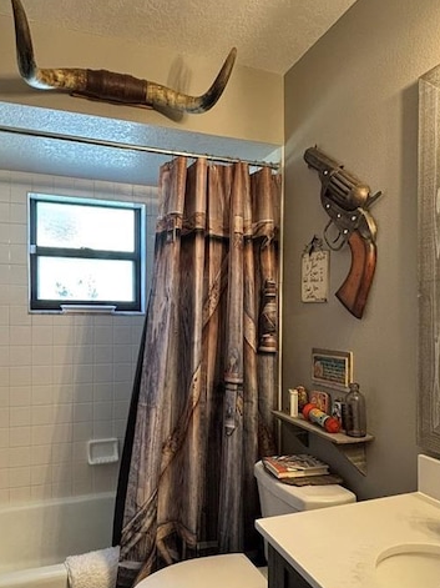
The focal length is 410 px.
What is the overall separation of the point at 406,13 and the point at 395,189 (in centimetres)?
51

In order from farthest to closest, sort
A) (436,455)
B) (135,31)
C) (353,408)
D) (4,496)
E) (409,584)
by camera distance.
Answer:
(4,496)
(135,31)
(353,408)
(436,455)
(409,584)

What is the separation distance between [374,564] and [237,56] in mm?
1823

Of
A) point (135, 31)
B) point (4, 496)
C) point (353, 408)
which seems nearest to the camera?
point (353, 408)

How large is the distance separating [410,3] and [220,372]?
1.38 meters

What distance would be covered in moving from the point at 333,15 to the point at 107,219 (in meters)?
1.55

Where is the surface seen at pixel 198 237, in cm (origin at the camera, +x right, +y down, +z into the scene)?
(-10, -22, 171)

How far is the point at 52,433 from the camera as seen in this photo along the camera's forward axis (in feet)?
7.39

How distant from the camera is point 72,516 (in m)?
2.19

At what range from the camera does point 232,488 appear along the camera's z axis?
1.62 meters

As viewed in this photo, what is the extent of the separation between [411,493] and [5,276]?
2155 mm

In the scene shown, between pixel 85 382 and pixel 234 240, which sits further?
pixel 85 382

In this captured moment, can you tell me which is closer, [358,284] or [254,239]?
[358,284]

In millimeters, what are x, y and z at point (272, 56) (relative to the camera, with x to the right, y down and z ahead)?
(208, -973, 1786)

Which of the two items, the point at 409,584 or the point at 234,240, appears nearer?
the point at 409,584

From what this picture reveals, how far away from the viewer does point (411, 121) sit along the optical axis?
4.18 ft

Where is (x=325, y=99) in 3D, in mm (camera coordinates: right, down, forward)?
(395, -729, 1635)

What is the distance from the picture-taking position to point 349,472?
1419 mm

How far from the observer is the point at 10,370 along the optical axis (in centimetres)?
221

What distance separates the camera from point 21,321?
225cm

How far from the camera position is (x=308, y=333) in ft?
5.53

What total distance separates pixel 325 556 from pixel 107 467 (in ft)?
6.14

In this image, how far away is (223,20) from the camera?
1.57 meters
